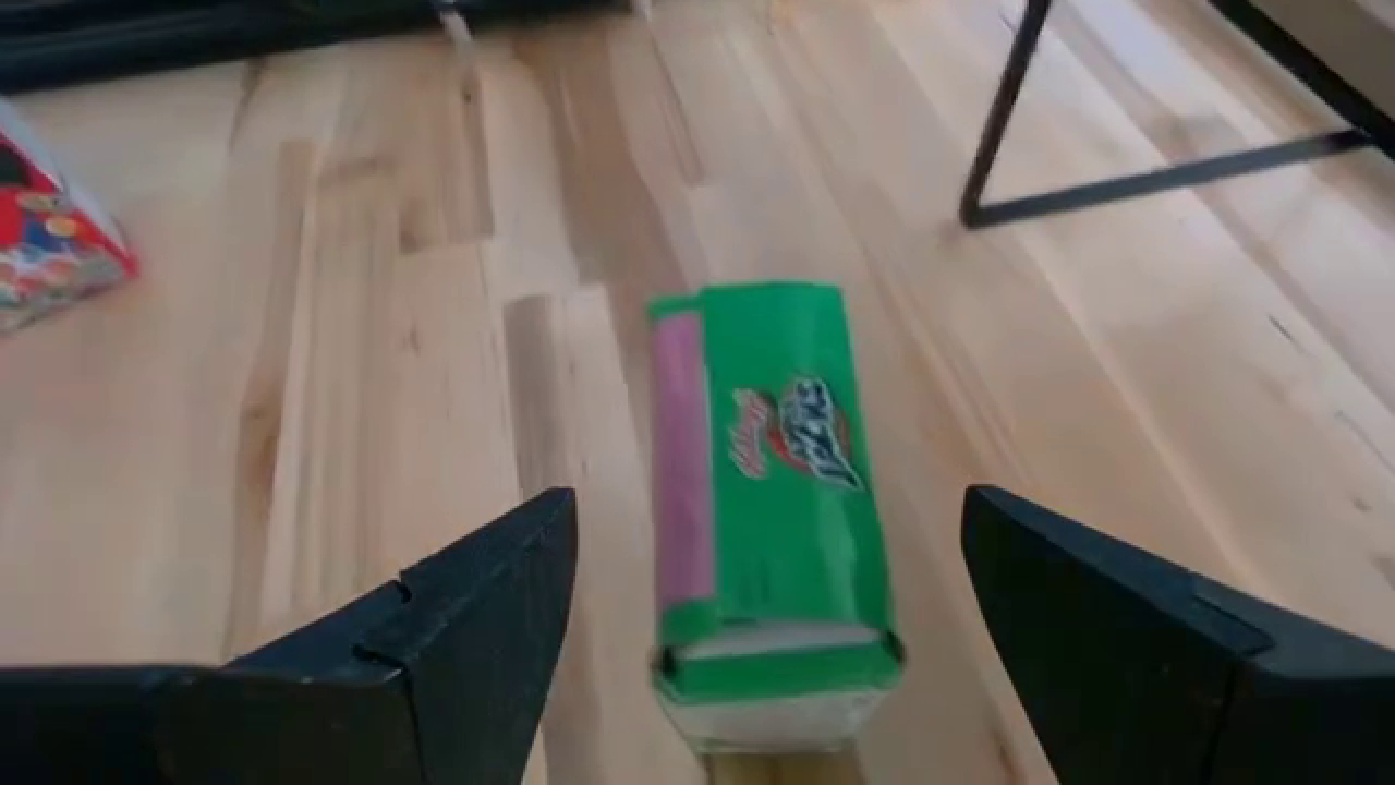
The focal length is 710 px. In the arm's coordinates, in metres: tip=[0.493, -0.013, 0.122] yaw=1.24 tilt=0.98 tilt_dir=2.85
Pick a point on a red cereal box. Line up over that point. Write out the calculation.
Red cereal box: pixel (66, 258)
Going straight down, the gripper lands at: (778, 512)
Gap right in the image ≈ -0.287 m
Gap up in the image ≈ 0.168 m
Image right, in the arm's axes = (cos(yaw), sin(yaw)) = (cos(1.24), sin(1.24)) = (0.325, 0.946)
Image up, in the arm's axes = (-sin(yaw), cos(yaw)) = (-0.946, 0.325)
Move = gap right × image right + gap up × image up = -0.287 × (0.325, 0.946) + 0.168 × (-0.946, 0.325) = (-0.252, -0.217) m
Goal = tip + move = (0.493, -0.013) + (-0.252, -0.217) = (0.241, -0.230) m
Length of the move = √((-0.252)² + (-0.217)²) = 0.333 m
Already lined up (within 0.02 m)? 0.333 ≥ 0.02, so no
